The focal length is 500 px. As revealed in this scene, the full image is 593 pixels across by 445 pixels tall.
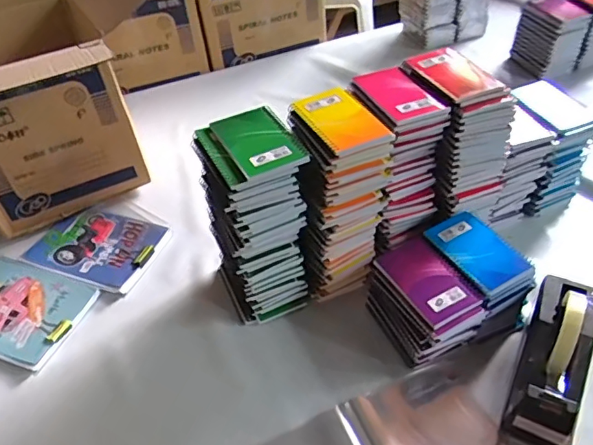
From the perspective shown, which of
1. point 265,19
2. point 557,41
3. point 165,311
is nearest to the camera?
point 165,311

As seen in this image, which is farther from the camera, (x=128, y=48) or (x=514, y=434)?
(x=128, y=48)

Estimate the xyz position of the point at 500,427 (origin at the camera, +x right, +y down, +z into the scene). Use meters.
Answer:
(0.257, 0.259, 0.638)

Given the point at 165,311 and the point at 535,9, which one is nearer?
the point at 165,311

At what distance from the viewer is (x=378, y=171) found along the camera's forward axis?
661mm

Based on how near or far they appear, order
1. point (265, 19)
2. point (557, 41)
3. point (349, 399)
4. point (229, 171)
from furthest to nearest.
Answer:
point (265, 19) → point (557, 41) → point (349, 399) → point (229, 171)

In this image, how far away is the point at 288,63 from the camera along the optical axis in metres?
1.38

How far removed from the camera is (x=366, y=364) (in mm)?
713

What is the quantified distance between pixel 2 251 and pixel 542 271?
0.96 meters

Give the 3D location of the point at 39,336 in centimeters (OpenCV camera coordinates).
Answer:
(-38.8, 17.2, 77.3)

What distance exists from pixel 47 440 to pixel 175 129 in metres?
0.75

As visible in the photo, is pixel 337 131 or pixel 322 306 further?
pixel 322 306

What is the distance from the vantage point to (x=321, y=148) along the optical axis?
62.9 cm

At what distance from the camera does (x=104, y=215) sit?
3.170 feet

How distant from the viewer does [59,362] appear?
74.4 centimetres

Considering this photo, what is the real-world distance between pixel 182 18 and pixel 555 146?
3.069 feet

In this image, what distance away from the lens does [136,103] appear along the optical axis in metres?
1.30

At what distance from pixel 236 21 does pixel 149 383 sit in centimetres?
98.5

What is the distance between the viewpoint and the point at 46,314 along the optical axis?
0.81 metres

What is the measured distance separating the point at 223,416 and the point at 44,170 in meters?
0.56

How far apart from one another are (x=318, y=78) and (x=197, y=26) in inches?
13.51

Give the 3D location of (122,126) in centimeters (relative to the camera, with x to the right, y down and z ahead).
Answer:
(-32.0, -17.6, 92.8)

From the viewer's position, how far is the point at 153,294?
833 millimetres
